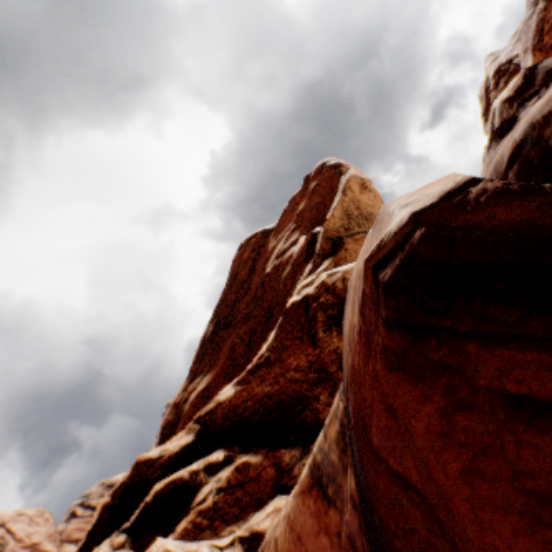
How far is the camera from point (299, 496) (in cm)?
751

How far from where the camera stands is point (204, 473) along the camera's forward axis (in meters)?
15.1

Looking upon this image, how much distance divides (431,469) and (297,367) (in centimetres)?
1326

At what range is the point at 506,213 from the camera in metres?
3.46

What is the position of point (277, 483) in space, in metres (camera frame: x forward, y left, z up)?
(14.03, -0.23, -5.07)

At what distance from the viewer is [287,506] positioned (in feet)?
25.5

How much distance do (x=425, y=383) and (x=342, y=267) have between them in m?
13.9

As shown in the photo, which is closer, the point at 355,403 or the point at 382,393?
the point at 382,393

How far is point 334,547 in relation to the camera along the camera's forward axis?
6.45m

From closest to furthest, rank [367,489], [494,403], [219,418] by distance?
[494,403] < [367,489] < [219,418]

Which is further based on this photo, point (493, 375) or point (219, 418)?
point (219, 418)

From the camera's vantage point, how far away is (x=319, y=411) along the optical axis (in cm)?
1575

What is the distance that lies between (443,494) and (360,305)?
202 centimetres

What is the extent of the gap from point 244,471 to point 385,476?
10985mm

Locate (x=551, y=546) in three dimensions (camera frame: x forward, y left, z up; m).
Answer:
(2.38, -1.28, -1.24)

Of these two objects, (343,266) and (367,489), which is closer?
(367,489)

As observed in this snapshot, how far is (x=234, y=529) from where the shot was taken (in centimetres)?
1331

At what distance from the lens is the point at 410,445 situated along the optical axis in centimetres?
365

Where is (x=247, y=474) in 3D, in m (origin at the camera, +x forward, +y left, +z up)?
(14.35, 0.51, -4.93)

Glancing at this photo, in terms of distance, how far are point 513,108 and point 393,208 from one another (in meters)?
4.79

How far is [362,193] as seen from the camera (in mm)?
21729

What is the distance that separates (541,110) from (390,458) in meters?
5.75

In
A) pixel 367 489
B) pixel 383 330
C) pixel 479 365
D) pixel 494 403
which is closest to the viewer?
pixel 494 403
